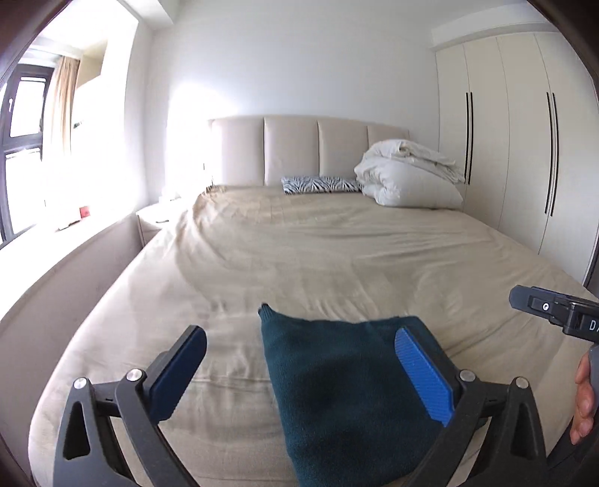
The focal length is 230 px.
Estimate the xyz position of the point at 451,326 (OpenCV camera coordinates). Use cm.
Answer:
(29.6, 13.1, 36.0)

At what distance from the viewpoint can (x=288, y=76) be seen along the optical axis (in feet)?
5.034

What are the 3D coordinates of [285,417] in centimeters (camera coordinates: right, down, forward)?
(-1.4, 15.2, 18.0)

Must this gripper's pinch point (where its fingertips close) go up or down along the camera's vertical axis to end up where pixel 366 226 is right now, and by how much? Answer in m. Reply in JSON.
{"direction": "up", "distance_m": 0.172}

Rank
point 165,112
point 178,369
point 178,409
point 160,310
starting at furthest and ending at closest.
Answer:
point 165,112
point 160,310
point 178,409
point 178,369

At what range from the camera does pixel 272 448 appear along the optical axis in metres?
0.183

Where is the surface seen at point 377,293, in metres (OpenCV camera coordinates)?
(0.168, 0.074, 0.470)

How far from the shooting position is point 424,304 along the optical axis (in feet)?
1.407

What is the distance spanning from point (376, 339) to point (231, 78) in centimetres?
218.8

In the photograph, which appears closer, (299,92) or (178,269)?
(178,269)

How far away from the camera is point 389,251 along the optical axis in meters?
0.675

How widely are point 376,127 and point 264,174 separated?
3.624 feet

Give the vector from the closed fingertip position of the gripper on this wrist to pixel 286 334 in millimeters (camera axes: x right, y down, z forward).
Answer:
(-17, 65, 161)

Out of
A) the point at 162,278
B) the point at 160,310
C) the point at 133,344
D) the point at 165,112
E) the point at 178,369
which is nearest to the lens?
the point at 178,369

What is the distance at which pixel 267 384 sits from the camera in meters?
0.264

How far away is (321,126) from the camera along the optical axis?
1662mm

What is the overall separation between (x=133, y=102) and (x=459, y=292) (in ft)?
8.245

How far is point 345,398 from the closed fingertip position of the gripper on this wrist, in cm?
14.2

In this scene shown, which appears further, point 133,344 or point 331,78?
point 331,78

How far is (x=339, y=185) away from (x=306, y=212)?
25.63 inches

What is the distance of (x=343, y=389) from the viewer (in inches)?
8.45

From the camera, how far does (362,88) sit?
64.46 inches

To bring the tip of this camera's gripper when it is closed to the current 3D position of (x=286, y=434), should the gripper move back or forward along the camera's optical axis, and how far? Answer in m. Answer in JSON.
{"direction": "forward", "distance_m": 0.036}

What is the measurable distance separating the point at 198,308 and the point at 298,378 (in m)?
0.266

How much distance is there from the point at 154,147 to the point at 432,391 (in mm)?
2420

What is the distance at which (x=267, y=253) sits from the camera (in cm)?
63.7

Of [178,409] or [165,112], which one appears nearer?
[178,409]
